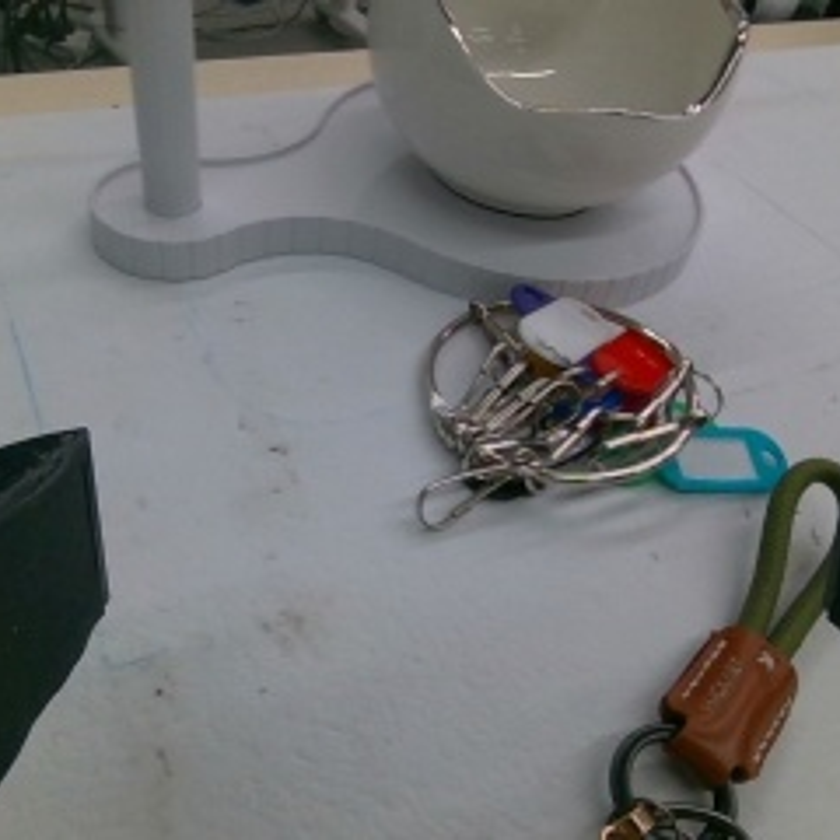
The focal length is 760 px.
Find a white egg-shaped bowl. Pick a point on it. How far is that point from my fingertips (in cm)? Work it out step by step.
Where the fingertips would meet: at (453, 470), depth: about 11.4 cm
White egg-shaped bowl: at (530, 127), depth: about 24.5 cm
Forward = object depth - fingertip depth = 24.5 - 11.4 = 13.1 cm
Right of the fingertips: about 3.6 cm
Down from the fingertips: about -10.2 cm
Total distance = sqrt(forward^2 + right^2 + down^2) = sqrt(13.1^2 + 3.6^2 + (-10.2)^2) = 17.0 cm
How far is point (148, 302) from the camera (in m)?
0.257
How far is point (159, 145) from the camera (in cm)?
25.2
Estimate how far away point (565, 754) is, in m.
0.175
